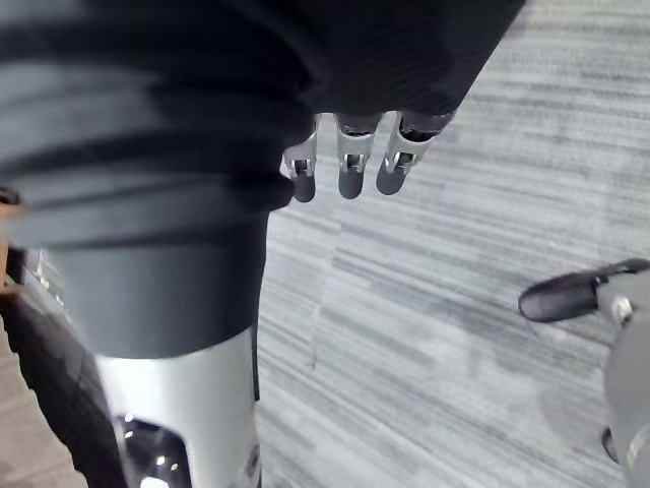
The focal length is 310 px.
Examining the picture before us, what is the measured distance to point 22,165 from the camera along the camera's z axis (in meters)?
0.046

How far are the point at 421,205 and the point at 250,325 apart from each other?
0.564 m

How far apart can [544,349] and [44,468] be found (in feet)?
4.858

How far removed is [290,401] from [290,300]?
0.798 feet

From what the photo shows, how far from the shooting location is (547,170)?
1.581 ft

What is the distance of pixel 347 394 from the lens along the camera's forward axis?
2.174 ft

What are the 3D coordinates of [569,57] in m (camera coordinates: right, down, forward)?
(0.390, -0.308, 0.466)

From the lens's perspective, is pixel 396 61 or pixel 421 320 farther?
pixel 421 320

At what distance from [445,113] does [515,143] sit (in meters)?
0.501

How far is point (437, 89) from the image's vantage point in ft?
0.297

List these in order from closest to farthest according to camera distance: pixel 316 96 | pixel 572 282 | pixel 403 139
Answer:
pixel 316 96, pixel 403 139, pixel 572 282

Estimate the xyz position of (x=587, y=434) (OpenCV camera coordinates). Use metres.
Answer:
(0.415, 0.274, 0.462)

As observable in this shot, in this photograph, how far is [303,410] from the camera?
722 millimetres

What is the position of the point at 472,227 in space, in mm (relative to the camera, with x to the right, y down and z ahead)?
(272, -51, 536)

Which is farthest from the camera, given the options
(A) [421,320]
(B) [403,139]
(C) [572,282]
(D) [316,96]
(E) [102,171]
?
(A) [421,320]

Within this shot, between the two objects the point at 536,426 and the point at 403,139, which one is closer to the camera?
the point at 403,139

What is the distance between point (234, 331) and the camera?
6.4 centimetres

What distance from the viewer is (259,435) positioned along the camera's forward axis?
2.607 feet

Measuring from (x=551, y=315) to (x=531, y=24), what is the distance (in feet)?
1.538

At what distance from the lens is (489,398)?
53.1 cm

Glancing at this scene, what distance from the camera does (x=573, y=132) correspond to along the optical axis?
46.5 centimetres

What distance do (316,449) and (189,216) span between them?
0.793 m
